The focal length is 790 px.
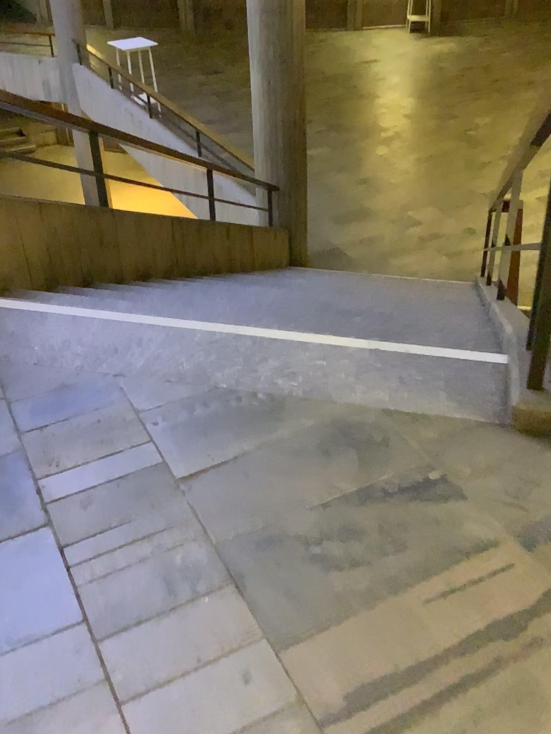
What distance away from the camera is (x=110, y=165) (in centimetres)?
416

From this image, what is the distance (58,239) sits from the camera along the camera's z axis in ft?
11.5

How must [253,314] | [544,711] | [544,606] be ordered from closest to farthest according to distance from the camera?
1. [544,711]
2. [544,606]
3. [253,314]

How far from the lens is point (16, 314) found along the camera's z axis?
8.81 feet

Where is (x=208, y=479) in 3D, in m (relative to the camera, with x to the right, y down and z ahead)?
(-0.17, 0.28, 1.99)

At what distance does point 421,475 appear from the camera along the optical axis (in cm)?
198

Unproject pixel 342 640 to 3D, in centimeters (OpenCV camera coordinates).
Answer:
(13, 54, 160)

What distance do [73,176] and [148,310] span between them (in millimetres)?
1143

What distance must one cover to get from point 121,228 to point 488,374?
2.40 metres

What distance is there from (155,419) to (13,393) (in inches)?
17.7

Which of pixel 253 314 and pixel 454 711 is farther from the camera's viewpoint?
pixel 253 314

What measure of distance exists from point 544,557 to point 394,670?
44cm

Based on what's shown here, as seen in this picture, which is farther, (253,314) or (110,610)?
(253,314)

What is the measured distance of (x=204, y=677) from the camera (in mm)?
1544

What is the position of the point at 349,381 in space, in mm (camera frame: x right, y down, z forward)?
(216, 43, 2291)

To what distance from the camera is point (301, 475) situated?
1.99 metres

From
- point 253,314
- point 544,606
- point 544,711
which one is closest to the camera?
point 544,711

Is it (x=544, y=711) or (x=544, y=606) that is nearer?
(x=544, y=711)

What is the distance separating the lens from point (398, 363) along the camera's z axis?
235 cm

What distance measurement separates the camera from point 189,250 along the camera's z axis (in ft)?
15.3

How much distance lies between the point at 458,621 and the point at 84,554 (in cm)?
82

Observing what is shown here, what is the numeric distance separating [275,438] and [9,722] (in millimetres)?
910

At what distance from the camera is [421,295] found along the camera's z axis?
3.80 meters
